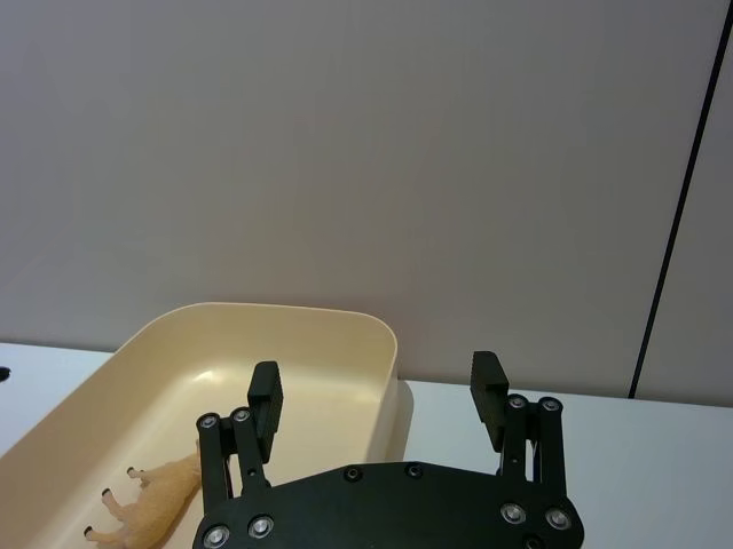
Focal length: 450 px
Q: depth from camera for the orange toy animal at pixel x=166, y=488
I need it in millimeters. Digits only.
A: 341
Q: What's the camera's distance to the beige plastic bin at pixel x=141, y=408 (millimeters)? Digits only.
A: 417
